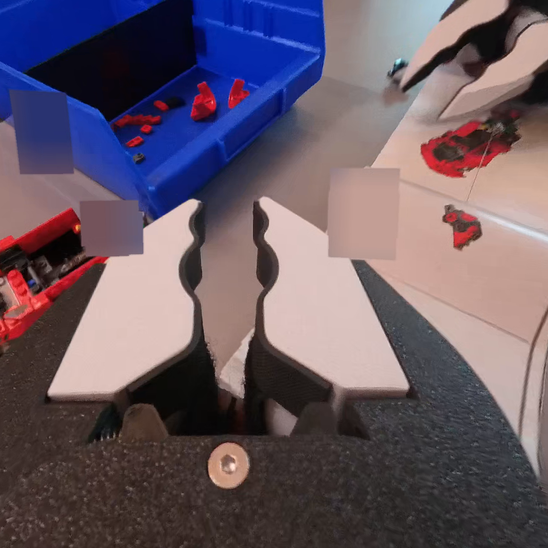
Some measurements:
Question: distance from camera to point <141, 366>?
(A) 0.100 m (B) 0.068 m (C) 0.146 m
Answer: B

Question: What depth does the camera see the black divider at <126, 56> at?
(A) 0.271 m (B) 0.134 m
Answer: A

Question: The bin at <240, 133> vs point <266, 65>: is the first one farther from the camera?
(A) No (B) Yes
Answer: A

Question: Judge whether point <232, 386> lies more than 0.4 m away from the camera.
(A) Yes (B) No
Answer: B

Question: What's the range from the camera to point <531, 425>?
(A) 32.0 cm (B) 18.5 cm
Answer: B

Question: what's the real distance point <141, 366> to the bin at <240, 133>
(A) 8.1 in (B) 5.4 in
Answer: A

